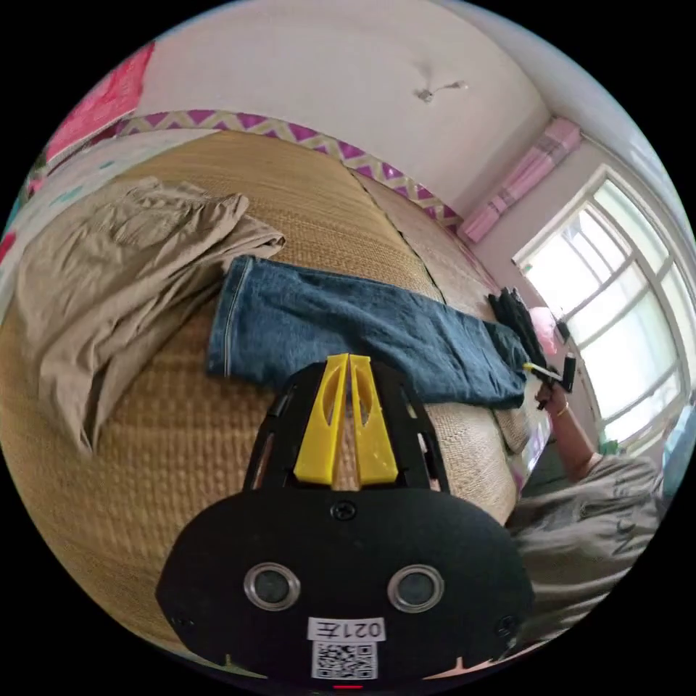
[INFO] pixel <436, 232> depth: 162.8 centimeters
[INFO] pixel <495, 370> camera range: 59.3 centimeters
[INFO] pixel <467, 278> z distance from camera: 123.6 centimeters
